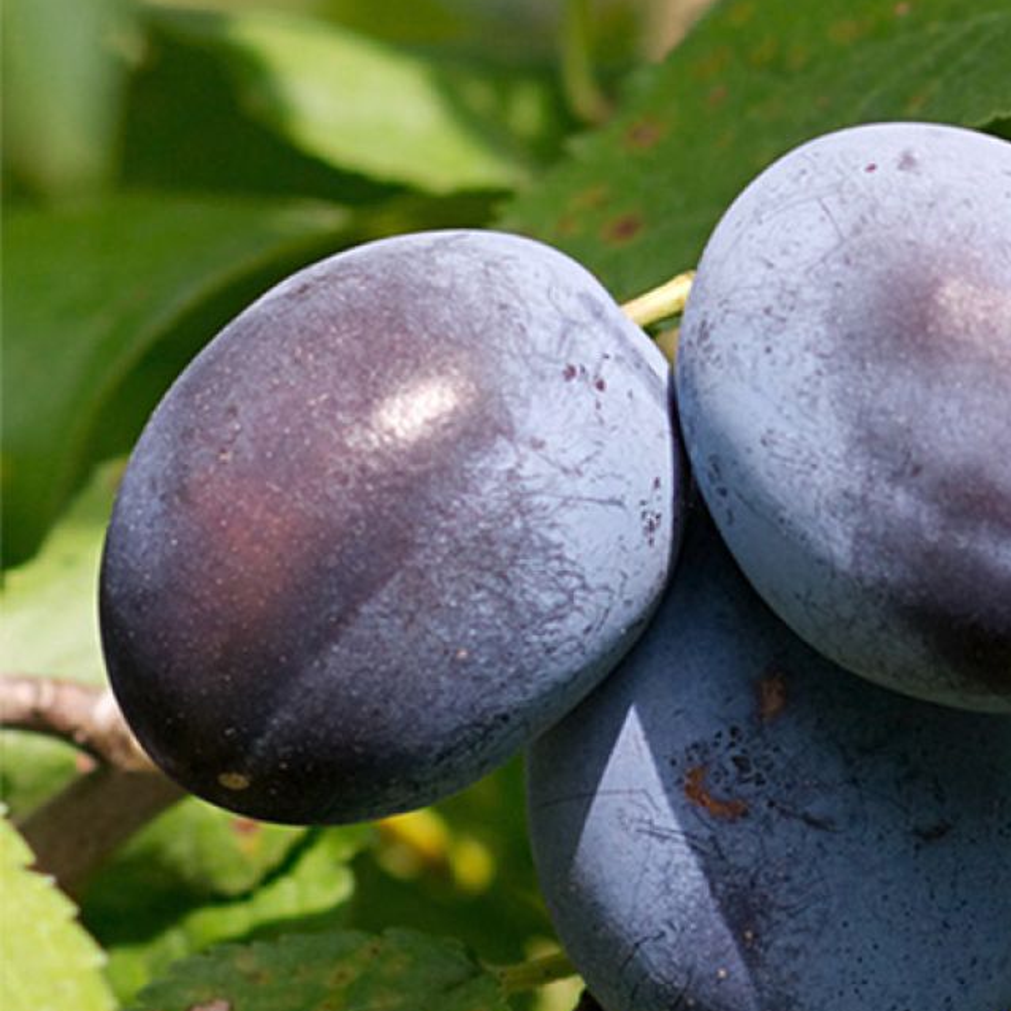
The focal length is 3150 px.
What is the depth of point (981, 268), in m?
0.174
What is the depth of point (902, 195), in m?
0.178
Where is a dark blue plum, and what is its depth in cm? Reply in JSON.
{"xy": [789, 858], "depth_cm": 18.4}
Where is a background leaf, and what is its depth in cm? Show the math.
Position in the image: (379, 100)
Edge pixels: (154, 21), (544, 141)
Size in the image = sqrt((544 - 154)**2 + (141 - 21)**2) = 408 px
Real size ~ 3.7 cm
Depth = focal length * real size / size in the image = 3150 * 3.7 / 408 = 28.6 cm
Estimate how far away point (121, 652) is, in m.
0.178
